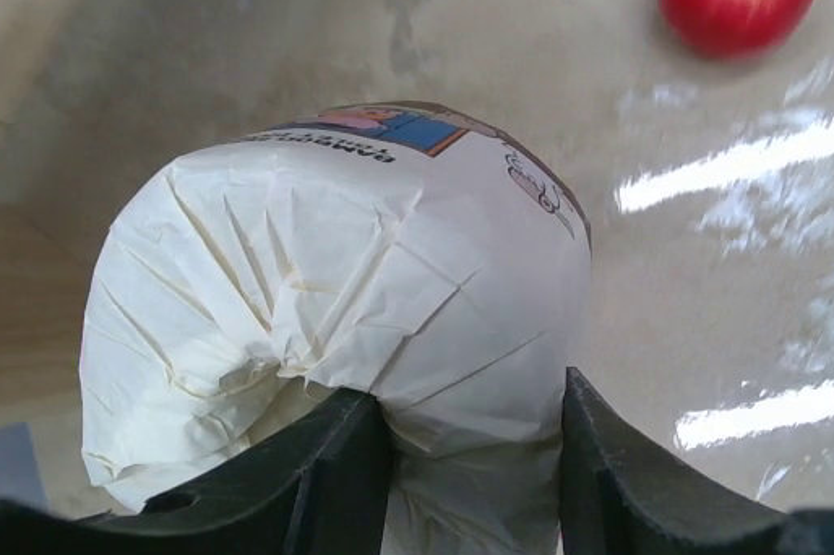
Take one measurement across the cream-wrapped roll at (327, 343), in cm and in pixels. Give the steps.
True size ≈ 10.1 cm
Opposite edges: (86, 313), (564, 373)
Apparent size = √((564 - 86)² + (373 - 313)²) = 482 px
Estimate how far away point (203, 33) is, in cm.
41.8
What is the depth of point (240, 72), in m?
0.412
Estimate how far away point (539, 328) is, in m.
0.123
